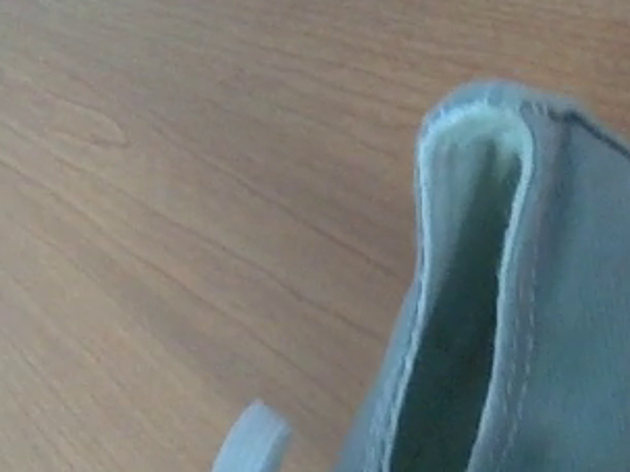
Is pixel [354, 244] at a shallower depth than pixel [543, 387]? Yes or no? no
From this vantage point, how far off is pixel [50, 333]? ~0.332 m
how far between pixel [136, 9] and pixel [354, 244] ~0.180 m
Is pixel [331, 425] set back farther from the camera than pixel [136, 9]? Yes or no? no
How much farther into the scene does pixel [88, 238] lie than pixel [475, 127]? ~0.221 m
